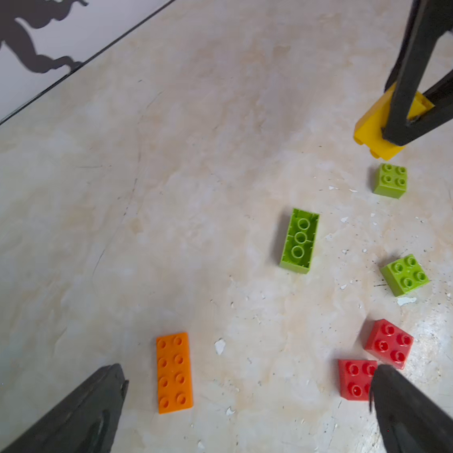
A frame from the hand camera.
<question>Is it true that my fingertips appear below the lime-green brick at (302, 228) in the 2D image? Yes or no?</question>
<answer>yes</answer>
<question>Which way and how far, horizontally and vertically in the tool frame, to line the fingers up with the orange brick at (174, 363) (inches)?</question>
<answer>left: 2.6 inches and down: 5.6 inches</answer>
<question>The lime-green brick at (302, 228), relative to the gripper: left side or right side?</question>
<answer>right</answer>
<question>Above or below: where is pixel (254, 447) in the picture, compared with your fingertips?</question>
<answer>below</answer>
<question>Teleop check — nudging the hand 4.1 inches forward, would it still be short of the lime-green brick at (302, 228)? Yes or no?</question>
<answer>yes</answer>
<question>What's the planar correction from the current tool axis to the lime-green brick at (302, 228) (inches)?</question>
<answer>right: 2.7 inches and down: 2.0 inches</answer>
